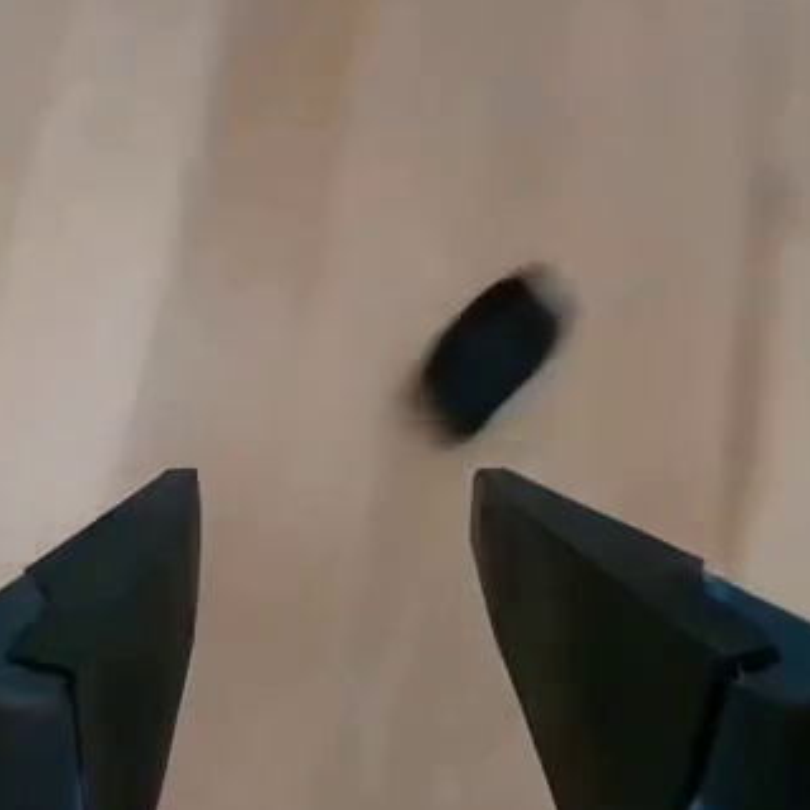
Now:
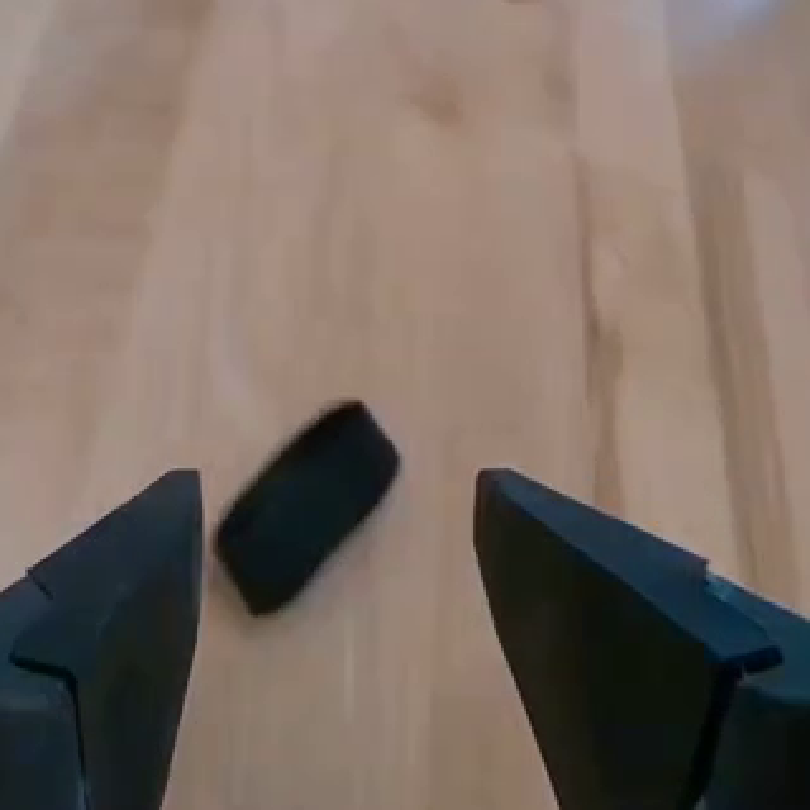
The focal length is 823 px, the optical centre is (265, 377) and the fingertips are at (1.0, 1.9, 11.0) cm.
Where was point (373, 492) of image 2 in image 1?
[547, 350]
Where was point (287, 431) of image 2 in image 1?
[477, 288]
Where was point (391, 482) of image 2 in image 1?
[554, 345]
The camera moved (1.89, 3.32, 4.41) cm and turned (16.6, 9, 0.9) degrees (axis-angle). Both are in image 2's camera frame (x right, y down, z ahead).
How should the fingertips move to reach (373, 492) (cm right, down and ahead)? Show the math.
In image 1: (547, 350)
Lens distortion: small
With the camera's turn undone = (547, 350) rotated by (-16.6, -9, -0.9) degrees = (416, 586)
Disparity in y = 586 − 492 = 94 px
Pixels from centre = 586 − 377 = 209 px
Depth = (focal length × move down − pixels from centre × move ahead) ÷ disparity = (823 × 3.32 − 209 × 4.41) ÷ 94 = (2732.36 − 921.69) ÷ 94 = 1810.67 ÷ 94 = 19.3 cm
Right of the camera = (x − centre x) × depth ÷ focal length = (373 − 265) × 19.3 ÷ 823 = 2.5 cm
Down from the camera = (y − centre y) × depth ÷ focal length = (492 − 377) × 19.3 ÷ 823 = 2.7 cm
Offset = (right, down, depth) − fingertips = (2.5, 2.7, 19.3) − (1.0, 1.9, 11.0) = (1.5, 0.8, 8.3) cm
Between the fingers? no
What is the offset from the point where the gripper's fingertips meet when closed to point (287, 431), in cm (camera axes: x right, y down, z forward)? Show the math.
In image 1: (477, 288)
Lens distortion: small
With the camera's turn undone = (477, 288) rotated by (-16.6, -9, -0.9) degrees = (345, 526)
Disparity in y = 526 − 431 = 95 px
Pixels from centre = 526 − 377 = 149 px
Depth = (focal length × move down − pixels from centre × move ahead) ÷ disparity = (823 × 3.32 − 149 × 4.41) ÷ 95 = (2732.36 − 657.09) ÷ 95 = 2075.27 ÷ 95 = 21.8 cm
Right of the camera = (x − centre x) × depth ÷ focal length = (287 − 265) × 21.8 ÷ 823 = 0.6 cm
Down from the camera = (y − centre y) × depth ÷ focal length = (431 − 377) × 21.8 ÷ 823 = 1.4 cm
Offset = (right, down, depth) − fingertips = (0.6, 1.4, 21.8) − (1.0, 1.9, 11.0) = (-0.4, -0.5, 10.8) cm
Between the fingers? no
